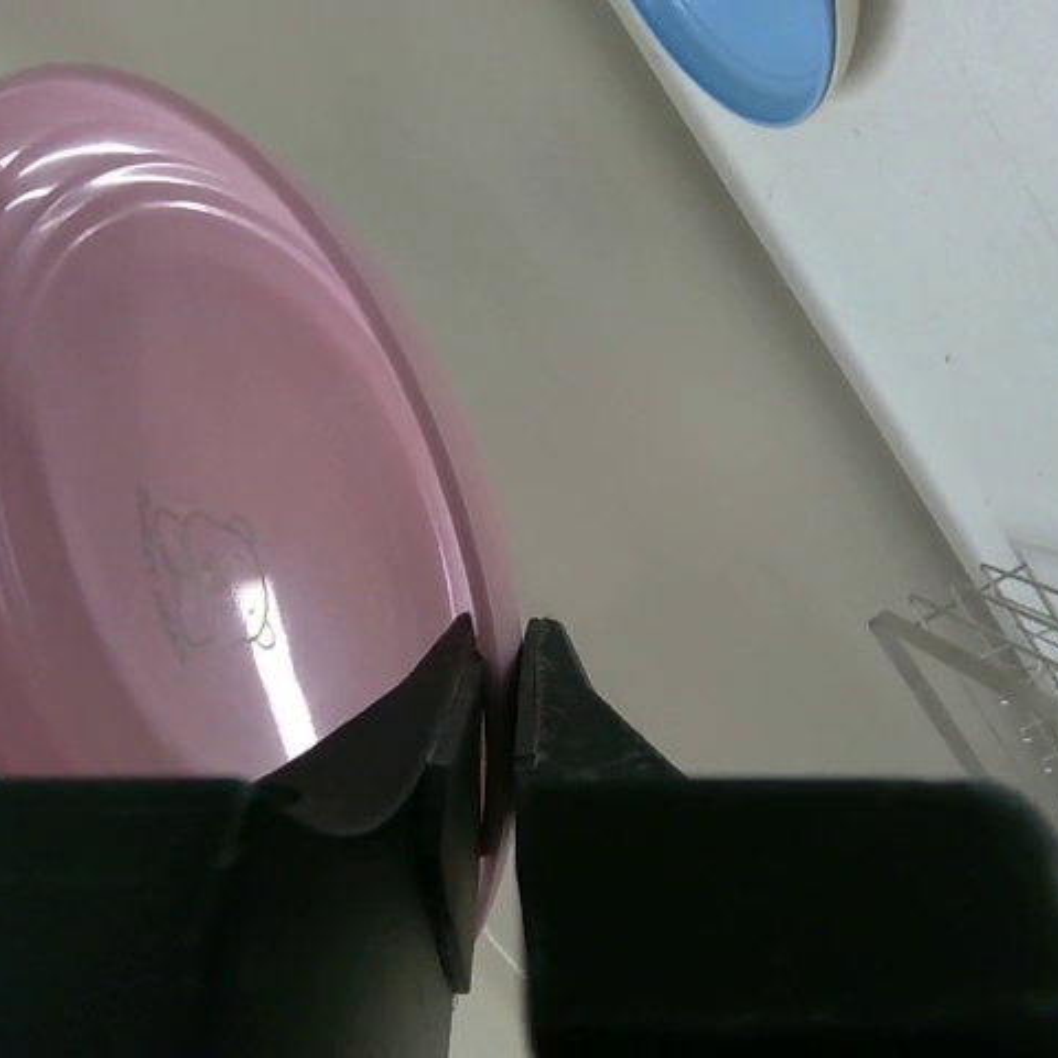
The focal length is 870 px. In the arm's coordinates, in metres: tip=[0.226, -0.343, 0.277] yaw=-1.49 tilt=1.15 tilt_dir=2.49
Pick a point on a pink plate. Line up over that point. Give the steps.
Pink plate: at (192, 516)
Going straight down, the gripper lands: right of the picture
Error right in the picture ≈ -0.057 m
Error up in the picture ≈ -0.047 m
Picture right, in the arm's axes = (cos(yaw), sin(yaw)) = (cos(-1.49), sin(-1.49)) = (0.081, -0.997)
Picture up, in the arm's axes = (-sin(yaw), cos(yaw)) = (0.997, 0.081)
Move = error right · picture right + error up · picture up = -0.057 · (0.081, -0.997) + (-0.047) · (0.997, 0.081) = (-0.051, 0.053) m
Goal = tip + move = (0.226, -0.343) + (-0.051, 0.053) = (0.175, -0.290) m
Distance to move = √((-0.051)² + 0.053²) = 0.074 m
Lined up already (within 0.02 m)? 0.074 ≥ 0.02, so no
